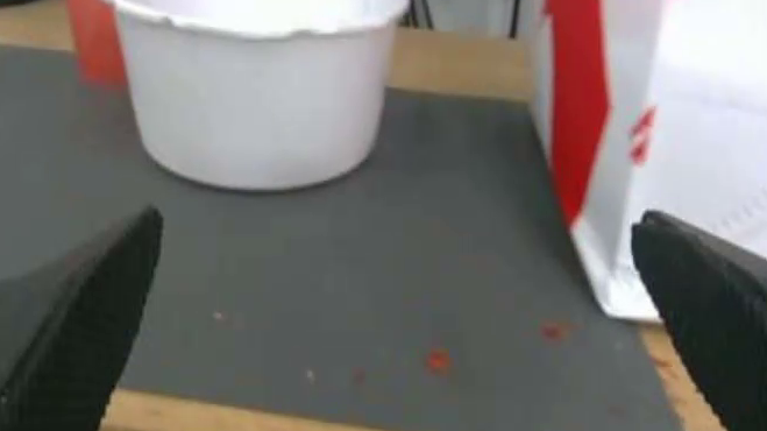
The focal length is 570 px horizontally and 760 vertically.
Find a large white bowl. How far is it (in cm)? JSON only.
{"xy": [255, 56], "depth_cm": 34.1}
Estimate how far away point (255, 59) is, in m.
0.34
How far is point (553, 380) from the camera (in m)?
0.27
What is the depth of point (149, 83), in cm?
37.4
